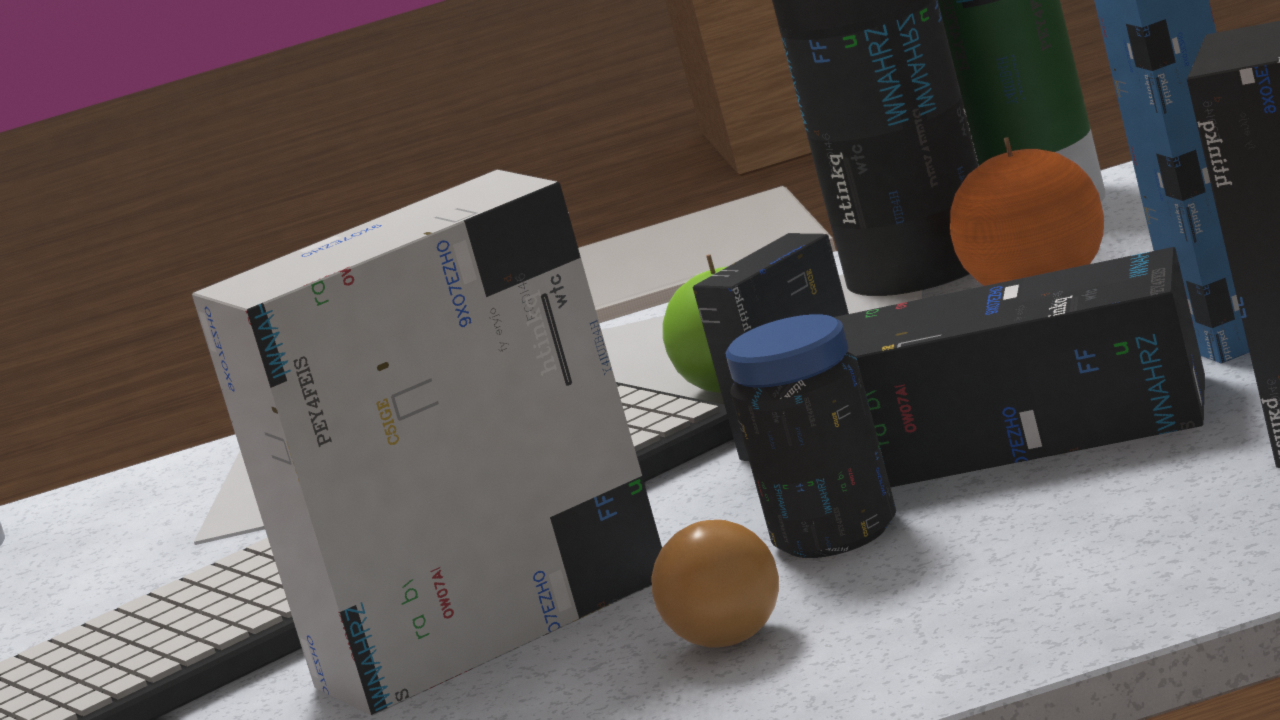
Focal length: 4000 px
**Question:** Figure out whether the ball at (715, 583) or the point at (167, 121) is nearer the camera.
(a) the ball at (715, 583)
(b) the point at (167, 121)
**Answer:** a

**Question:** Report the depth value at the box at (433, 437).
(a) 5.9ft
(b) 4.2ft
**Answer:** a

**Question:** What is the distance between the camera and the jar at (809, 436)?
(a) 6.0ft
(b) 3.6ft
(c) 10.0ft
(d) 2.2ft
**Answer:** a

